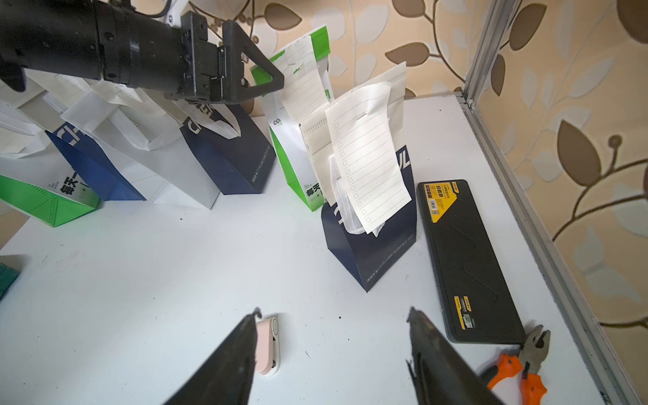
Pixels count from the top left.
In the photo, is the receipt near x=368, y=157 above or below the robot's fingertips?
Above.
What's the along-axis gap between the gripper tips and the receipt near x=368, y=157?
About 0.171 m.
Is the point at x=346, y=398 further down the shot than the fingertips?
Yes.
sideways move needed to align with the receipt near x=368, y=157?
Right 0.040 m.
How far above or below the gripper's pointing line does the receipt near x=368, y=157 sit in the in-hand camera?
Up 0.016 m.
